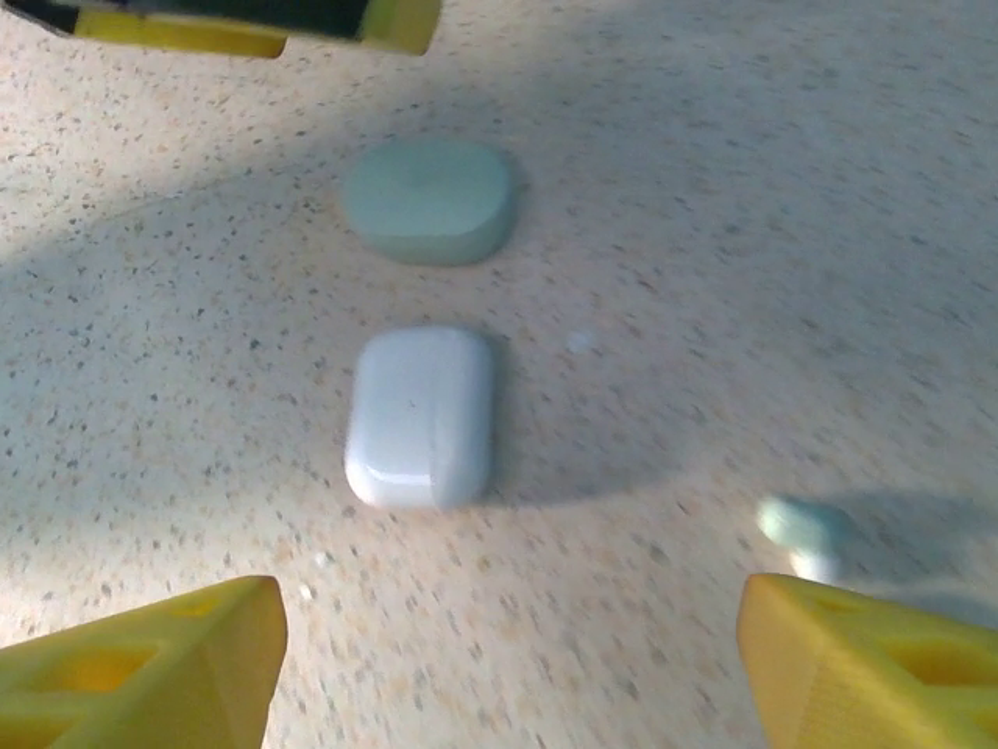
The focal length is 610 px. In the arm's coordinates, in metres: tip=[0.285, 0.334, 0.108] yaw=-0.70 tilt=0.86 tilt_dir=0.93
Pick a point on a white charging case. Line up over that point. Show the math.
White charging case: at (423, 412)
Going straight down, the gripper lands at: (534, 623)
Error right in the picture ≈ -0.030 m
Error up in the picture ≈ 0.059 m
Picture right, in the arm's axes = (cos(yaw), sin(yaw)) = (cos(-0.70), sin(-0.70)) = (0.765, -0.644)
Picture up, in the arm's axes = (-sin(yaw), cos(yaw)) = (0.644, 0.765)
Move = error right × picture right + error up × picture up = -0.030 × (0.765, -0.644) + 0.059 × (0.644, 0.765) = (0.015, 0.064) m
New position = tip + move = (0.285, 0.334) + (0.015, 0.064) = (0.300, 0.398) m
Length of the move = √(0.015² + 0.064²) = 0.066 m
Already lined up (within 0.02 m)? 0.066 ≥ 0.02, so no
